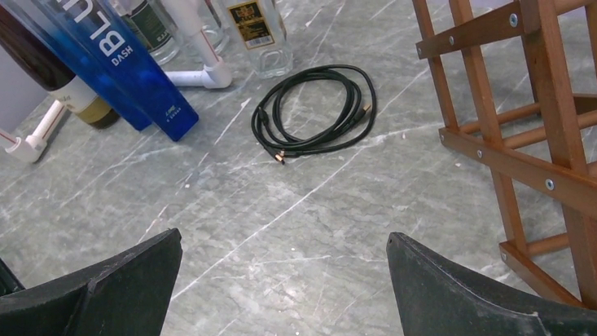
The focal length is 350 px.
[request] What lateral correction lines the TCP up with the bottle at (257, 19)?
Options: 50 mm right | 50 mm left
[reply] 50 mm left
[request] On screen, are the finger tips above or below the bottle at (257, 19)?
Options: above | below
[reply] below
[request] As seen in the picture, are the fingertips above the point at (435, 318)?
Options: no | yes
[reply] yes
